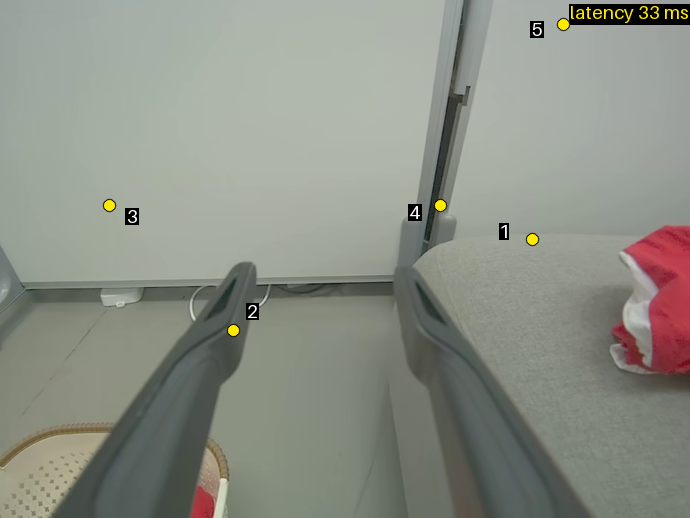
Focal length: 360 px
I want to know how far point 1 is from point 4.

30.3 centimeters

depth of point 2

8.2 centimeters

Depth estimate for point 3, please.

70.2 centimeters

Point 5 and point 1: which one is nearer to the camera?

point 1

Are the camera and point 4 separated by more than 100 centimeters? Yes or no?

no

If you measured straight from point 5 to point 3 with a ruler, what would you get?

90.7 centimeters

